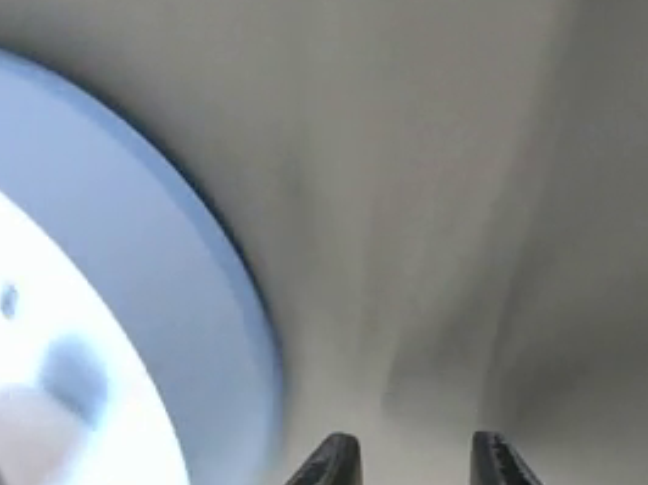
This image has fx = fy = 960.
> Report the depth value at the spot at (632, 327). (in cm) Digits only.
12.9
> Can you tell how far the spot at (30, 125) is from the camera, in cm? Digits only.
14.7
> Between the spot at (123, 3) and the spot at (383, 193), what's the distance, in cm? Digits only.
4.8
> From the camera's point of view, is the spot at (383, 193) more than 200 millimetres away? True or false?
false
